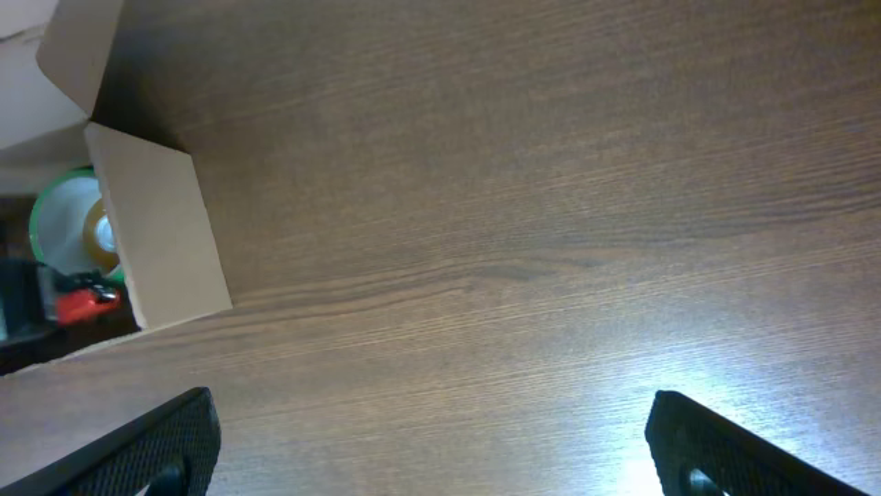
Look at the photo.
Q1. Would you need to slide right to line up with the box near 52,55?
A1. No.

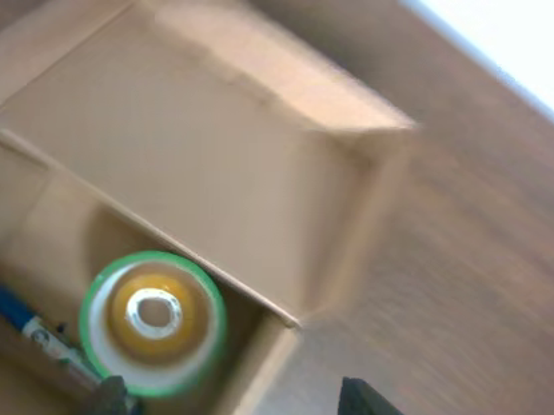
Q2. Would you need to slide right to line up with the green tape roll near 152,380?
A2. No.

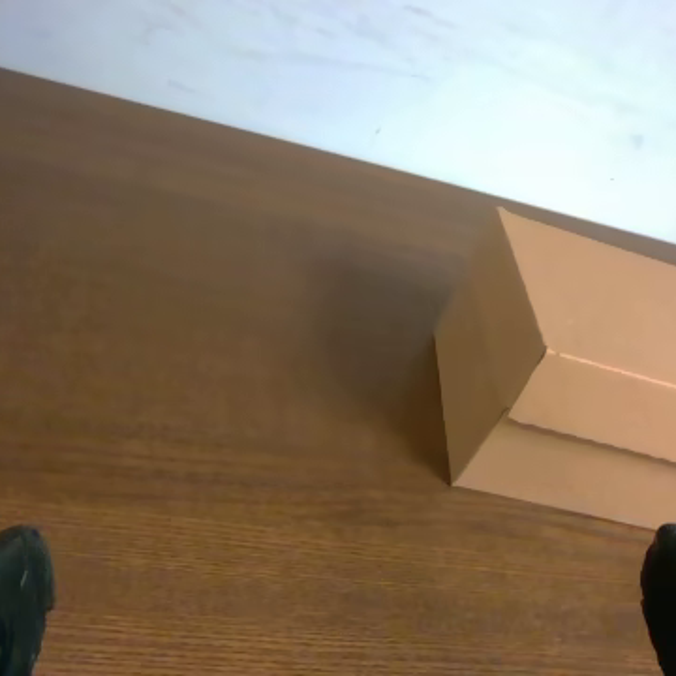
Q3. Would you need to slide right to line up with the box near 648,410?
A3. Yes.

